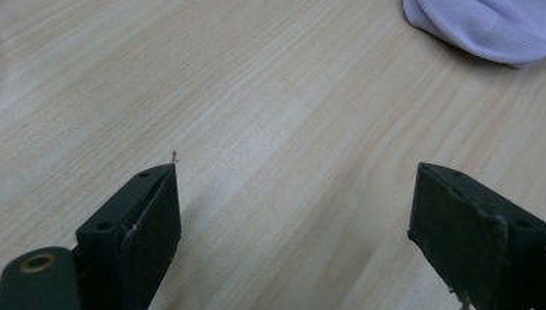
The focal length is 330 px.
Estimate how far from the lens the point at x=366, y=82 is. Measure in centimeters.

14.7

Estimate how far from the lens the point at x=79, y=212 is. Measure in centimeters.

10.6

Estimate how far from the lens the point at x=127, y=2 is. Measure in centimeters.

15.0

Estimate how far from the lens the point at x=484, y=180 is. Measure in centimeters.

13.1

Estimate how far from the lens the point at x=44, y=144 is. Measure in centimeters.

11.5

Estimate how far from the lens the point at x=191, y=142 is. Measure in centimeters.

12.3

